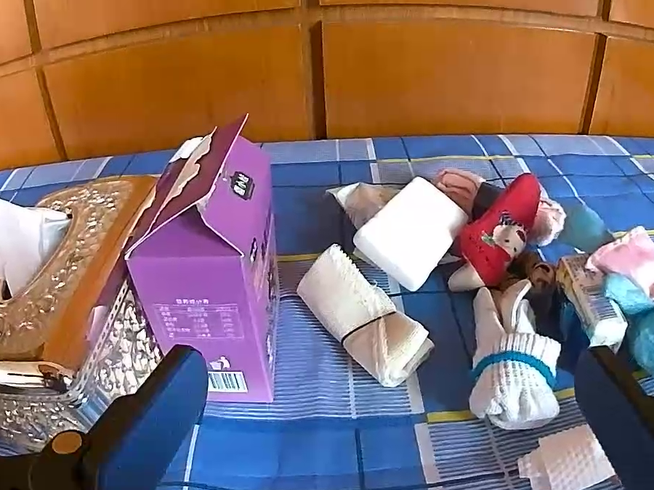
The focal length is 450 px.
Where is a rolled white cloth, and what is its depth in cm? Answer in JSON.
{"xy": [360, 314], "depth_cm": 29.2}
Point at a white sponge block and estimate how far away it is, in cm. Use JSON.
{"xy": [411, 231], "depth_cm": 32.7}
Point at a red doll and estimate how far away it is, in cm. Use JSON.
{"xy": [498, 237], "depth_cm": 34.1}
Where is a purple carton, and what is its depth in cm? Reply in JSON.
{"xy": [214, 275], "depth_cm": 19.1}
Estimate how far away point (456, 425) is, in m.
0.244
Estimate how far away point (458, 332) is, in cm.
30.9
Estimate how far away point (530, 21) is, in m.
0.519
